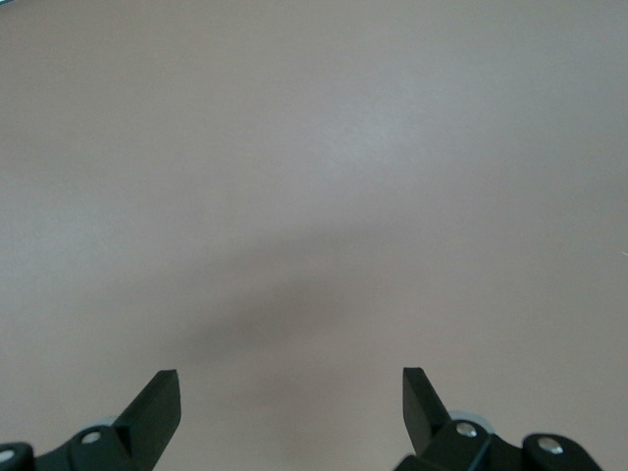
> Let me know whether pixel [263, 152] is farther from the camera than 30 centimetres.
yes
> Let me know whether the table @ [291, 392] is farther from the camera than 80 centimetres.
no
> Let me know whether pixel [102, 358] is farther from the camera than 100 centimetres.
no
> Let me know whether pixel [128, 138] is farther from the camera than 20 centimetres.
yes
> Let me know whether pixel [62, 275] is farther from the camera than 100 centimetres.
no
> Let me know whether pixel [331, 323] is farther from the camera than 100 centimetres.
no
